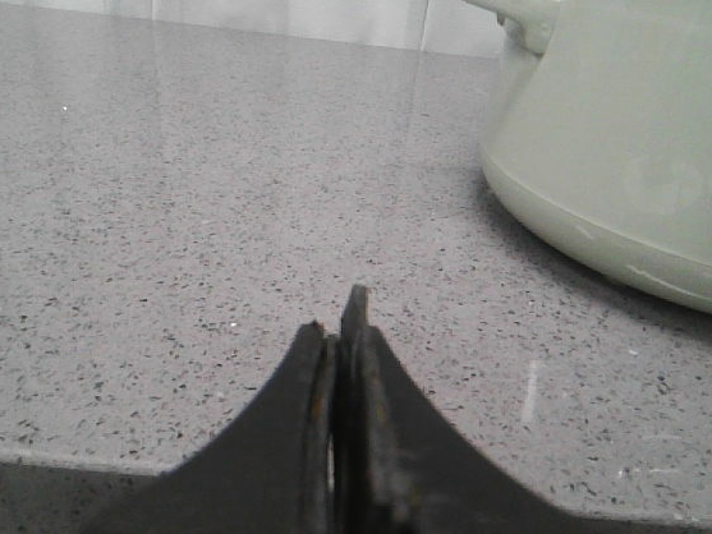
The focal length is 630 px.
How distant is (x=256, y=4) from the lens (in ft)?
2.379

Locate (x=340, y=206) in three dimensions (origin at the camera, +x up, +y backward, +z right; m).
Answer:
(0.034, -0.345, -0.009)

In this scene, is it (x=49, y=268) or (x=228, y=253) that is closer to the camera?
(x=49, y=268)

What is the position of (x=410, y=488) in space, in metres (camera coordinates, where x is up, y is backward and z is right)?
(-0.023, -0.067, 0.006)

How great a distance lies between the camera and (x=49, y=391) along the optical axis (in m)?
0.204

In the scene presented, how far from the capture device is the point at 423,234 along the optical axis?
0.326 m

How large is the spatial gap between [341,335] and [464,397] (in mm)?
105

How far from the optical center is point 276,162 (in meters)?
0.392

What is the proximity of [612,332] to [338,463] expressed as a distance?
18.9 cm

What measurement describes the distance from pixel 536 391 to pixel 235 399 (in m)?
0.105

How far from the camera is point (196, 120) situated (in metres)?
0.446

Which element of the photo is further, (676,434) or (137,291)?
(137,291)

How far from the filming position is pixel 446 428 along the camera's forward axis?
0.085 metres

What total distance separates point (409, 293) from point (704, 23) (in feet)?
0.494

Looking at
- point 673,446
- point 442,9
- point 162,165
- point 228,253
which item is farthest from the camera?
point 442,9

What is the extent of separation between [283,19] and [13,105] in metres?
0.383

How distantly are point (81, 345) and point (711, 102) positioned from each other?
243mm

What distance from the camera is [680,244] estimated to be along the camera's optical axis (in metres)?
0.251

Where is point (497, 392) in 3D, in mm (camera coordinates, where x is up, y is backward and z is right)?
(-44, -226, 50)

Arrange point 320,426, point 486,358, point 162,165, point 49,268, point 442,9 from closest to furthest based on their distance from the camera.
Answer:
point 320,426, point 486,358, point 49,268, point 162,165, point 442,9

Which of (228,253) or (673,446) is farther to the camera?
(228,253)

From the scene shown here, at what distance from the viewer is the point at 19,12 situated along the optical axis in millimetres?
705

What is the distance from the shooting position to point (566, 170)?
0.899ft
